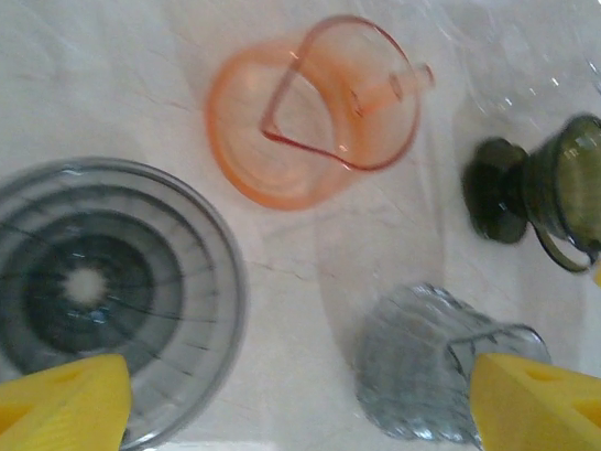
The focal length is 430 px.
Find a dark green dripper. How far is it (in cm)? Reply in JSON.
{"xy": [502, 172], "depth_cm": 36.9}
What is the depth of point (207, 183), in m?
0.25
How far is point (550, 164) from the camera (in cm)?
30.1
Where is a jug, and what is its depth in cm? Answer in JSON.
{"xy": [424, 339], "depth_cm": 25.7}
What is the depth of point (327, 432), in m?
0.29
